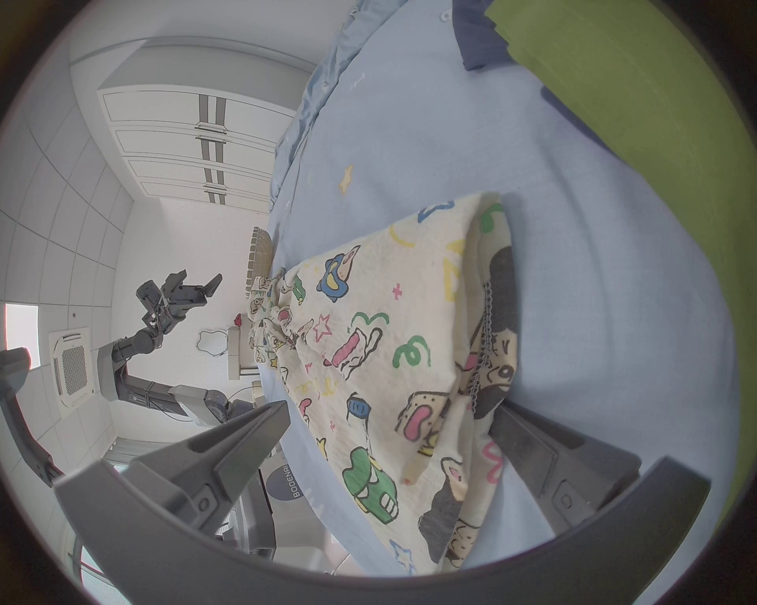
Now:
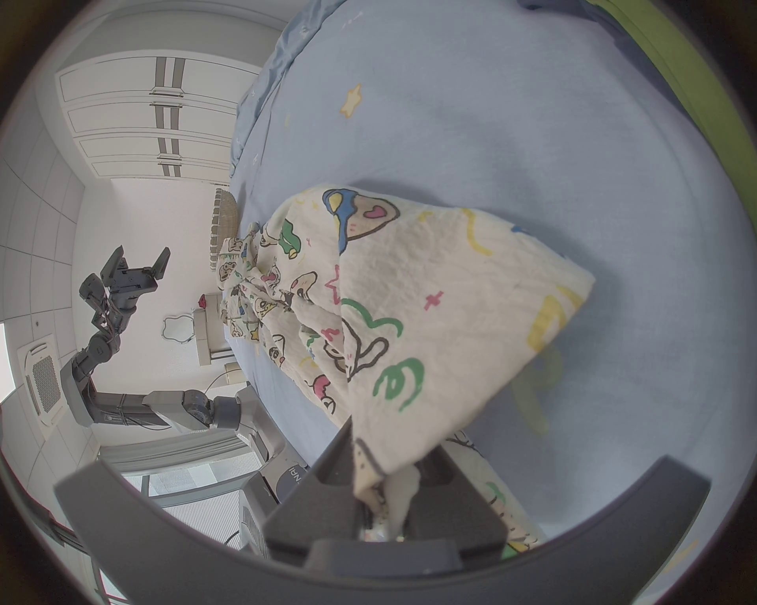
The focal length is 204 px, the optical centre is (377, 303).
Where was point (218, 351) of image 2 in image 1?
[247, 368]
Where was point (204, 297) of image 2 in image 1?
[239, 316]
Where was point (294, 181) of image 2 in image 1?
[308, 239]
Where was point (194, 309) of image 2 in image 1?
[229, 326]
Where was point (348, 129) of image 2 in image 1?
[341, 205]
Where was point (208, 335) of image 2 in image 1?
[240, 353]
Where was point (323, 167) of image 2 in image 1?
[325, 235]
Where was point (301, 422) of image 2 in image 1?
[299, 442]
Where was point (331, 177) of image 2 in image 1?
[329, 245]
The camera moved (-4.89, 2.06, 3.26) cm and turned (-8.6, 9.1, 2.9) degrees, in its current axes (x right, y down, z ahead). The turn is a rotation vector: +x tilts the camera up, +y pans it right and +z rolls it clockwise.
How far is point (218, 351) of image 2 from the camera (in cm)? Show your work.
In image 1: (247, 368)
Lens distortion: too large to triangulate
Depth by eye ≈ 261.8 cm
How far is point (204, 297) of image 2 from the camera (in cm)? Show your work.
In image 1: (239, 316)
Lens distortion: too large to triangulate
Depth by eye ≈ 237.5 cm
